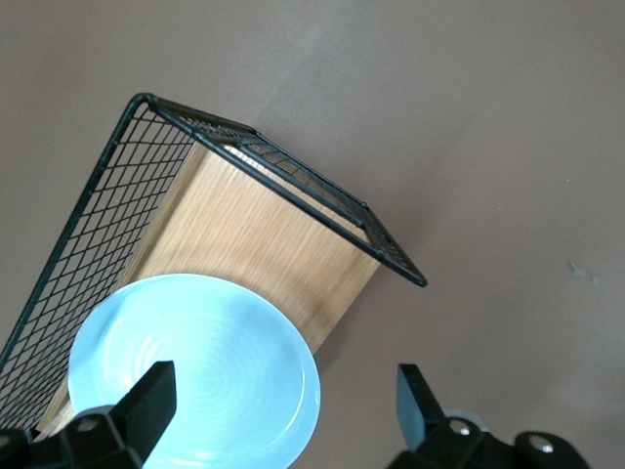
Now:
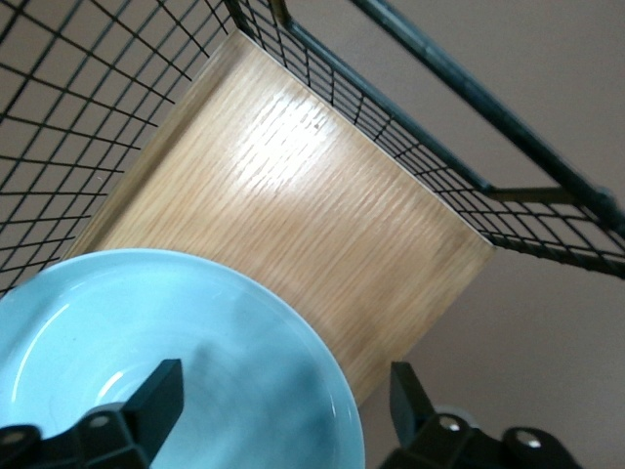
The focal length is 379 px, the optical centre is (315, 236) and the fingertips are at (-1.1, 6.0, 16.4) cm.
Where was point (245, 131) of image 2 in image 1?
[221, 190]
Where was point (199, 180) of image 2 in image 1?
[197, 224]
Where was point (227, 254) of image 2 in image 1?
[221, 268]
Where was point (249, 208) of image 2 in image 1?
[232, 238]
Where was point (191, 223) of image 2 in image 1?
[196, 251]
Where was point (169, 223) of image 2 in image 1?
[183, 252]
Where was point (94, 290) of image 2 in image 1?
[143, 299]
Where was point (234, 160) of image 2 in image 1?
[217, 209]
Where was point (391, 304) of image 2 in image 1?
[328, 287]
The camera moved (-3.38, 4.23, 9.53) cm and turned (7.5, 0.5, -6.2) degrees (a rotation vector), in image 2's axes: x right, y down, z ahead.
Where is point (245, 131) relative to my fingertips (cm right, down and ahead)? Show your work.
Match in image 1: (221, 190)
Lens distortion: small
Without the rotation = (221, 190) rotated by (-7.5, -0.5, 6.2) degrees = (221, 230)
Shift in y = 230 - 131 = 99 px
Pixels from centre = 230 - 236 = -6 px
Depth = (focal length * move down - pixels from centre * move ahead) / shift = (379 * 4.23 - (-6) * 9.53) / 99 = (1603.17 - (-57.18)) / 99 = 1660.35 / 99 = 16.8 cm
Right of the camera = (x - centre x) * depth / focal length = (245 - 315) * 16.8 / 379 = -3.1 cm
Down from the camera = (y - centre y) * depth / focal length = (131 - 236) * 16.8 / 379 = -4.7 cm
Offset = (right, down, depth) - fingertips = (-3.1, -4.7, 16.8) - (-1.1, 6.0, 16.4) = (-2.0, -10.7, 0.4) cm
Between the fingers? no
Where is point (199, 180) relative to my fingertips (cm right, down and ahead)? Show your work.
Match in image 1: (197, 224)
Lens distortion: small
Without the rotation = (197, 224) rotated by (-7.5, -0.5, 6.2) degrees = (192, 261)
Shift in y = 261 - 180 = 81 px
Pixels from centre = 261 - 236 = 25 px
Depth = (focal length * move down - pixels from centre * move ahead) / shift = (379 * 4.23 - 25 * 9.53) / 81 = (1603.17 - 238.25) / 81 = 1364.92 / 81 = 16.9 cm
Right of the camera = (x - centre x) * depth / focal length = (199 - 315) * 16.9 / 379 = -5.2 cm
Down from the camera = (y - centre y) * depth / focal length = (180 - 236) * 16.9 / 379 = -2.5 cm
Offset = (right, down, depth) - fingertips = (-5.2, -2.5, 16.9) - (-1.1, 6.0, 16.4) = (-4.1, -8.5, 0.5) cm
Between the fingers? no
